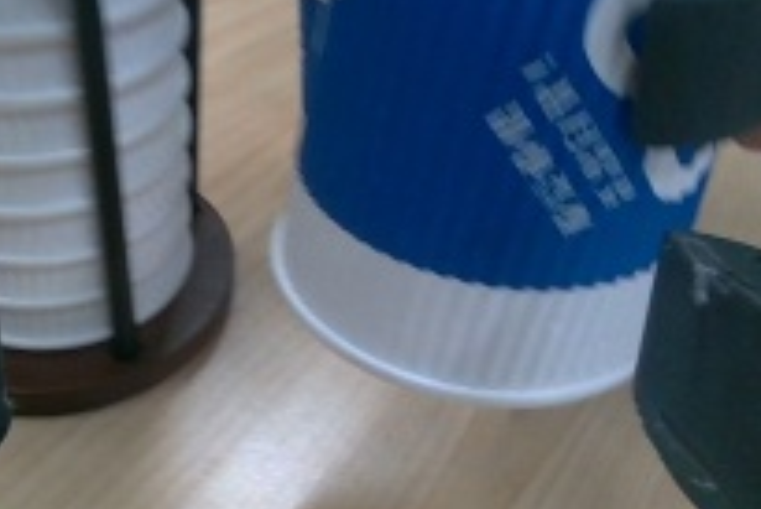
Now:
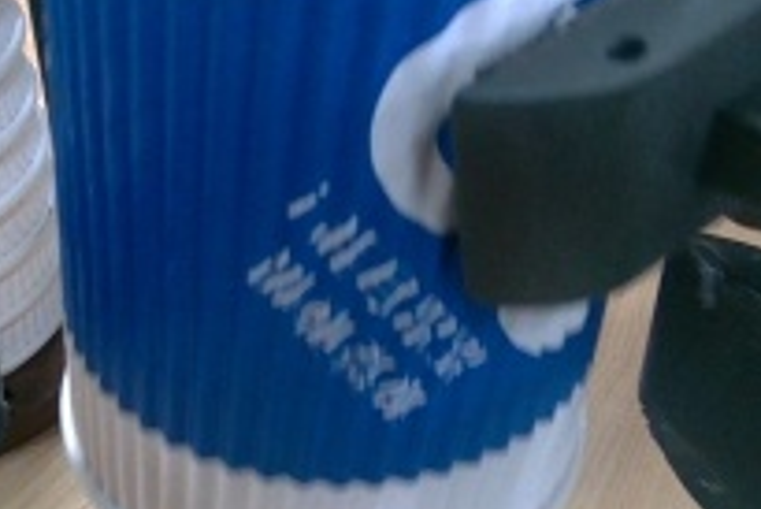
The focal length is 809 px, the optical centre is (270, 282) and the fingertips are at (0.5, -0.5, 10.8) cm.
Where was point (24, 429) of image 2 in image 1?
[145, 377]
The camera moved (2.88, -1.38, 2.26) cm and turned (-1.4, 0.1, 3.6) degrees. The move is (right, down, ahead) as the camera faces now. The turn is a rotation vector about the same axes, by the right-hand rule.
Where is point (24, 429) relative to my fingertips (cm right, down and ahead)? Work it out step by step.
Match in image 1: (145, 377)
Lens distortion: small
Without the rotation = (145, 377) rotated by (1.4, -0.1, -3.6) degrees = (149, 365)
Parallax in x = 149 - 24 = 125 px
Pixels from centre = 149 - 270 = -121 px
Depth = (focal length * move right - pixels from centre * move ahead) / parallax = (809 * 2.88 - (-121) * 2.26) / 125 = (2329.92 - (-273.46)) / 125 = 2603.38 / 125 = 20.8 cm
Right of the camera = (x - centre x) * depth / focal length = (24 - 270) * 20.8 / 809 = -6.3 cm
Down from the camera = (y - centre y) * depth / focal length = (429 - 282) * 20.8 / 809 = 3.8 cm
Offset = (right, down, depth) - fingertips = (-6.3, 3.8, 20.8) - (0.5, -0.5, 10.8) = (-6.8, 4.3, 10.0) cm
Between the fingers? no
